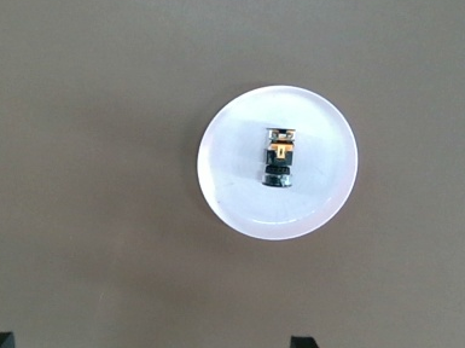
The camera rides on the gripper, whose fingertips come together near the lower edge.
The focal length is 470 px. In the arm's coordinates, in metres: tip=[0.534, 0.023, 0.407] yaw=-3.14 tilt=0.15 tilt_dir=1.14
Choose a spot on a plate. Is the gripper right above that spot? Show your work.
Plate: pixel (263, 212)
Where the gripper would land: (196, 142)
Error right in the image ~ 0.083 m
Error up in the image ~ -0.086 m
Image right, in the arm's axes = (cos(yaw), sin(yaw)) = (cos(-3.14), sin(-3.14)) = (-1.000, -0.002)
Image up, in the arm's axes = (-sin(yaw), cos(yaw)) = (0.002, -1.000)
Move = error right * image right + error up * image up = 0.083 * (-1.000, -0.002) + (-0.086) * (0.002, -1.000) = (-0.083, 0.086) m
Target = tip + move = (0.534, 0.023) + (-0.083, 0.086) = (0.451, 0.109) m
Length of the move = sqrt((-0.083)**2 + 0.086**2) = 0.120 m
Lined up (within 0.02 m)? 0.120 >= 0.02, so no
